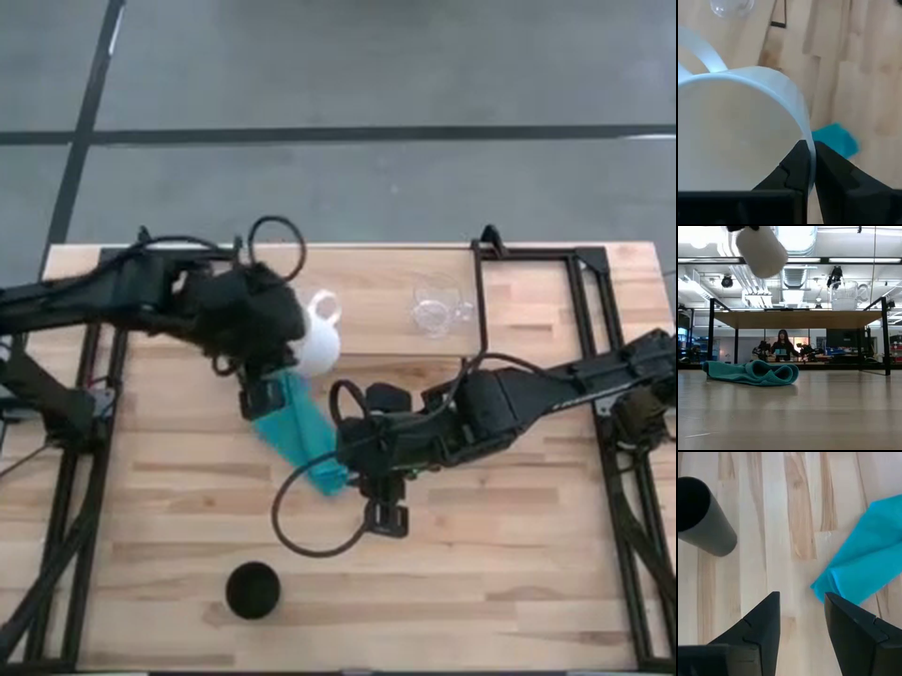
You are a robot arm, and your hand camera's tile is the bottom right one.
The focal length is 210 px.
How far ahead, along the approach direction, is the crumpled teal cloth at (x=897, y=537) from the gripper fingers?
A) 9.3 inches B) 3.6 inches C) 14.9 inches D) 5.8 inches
A) 9.3 inches
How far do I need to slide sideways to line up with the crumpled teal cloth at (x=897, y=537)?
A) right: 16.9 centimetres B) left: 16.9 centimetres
A) right: 16.9 centimetres
